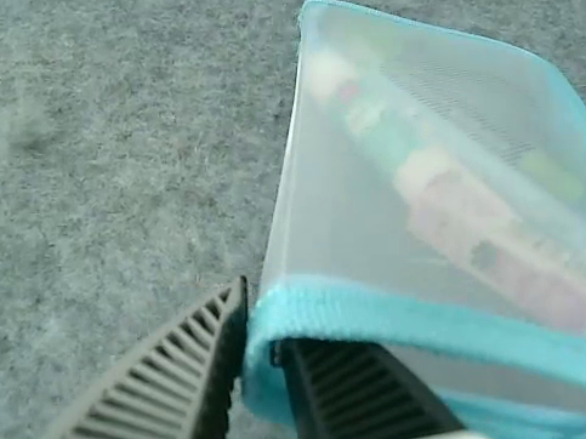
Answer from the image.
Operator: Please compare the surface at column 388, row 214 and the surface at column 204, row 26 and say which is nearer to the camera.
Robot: The surface at column 388, row 214.
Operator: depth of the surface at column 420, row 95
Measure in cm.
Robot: Approx. 22.8 cm.
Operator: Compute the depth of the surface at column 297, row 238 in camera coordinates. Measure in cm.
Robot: Approx. 19.5 cm.
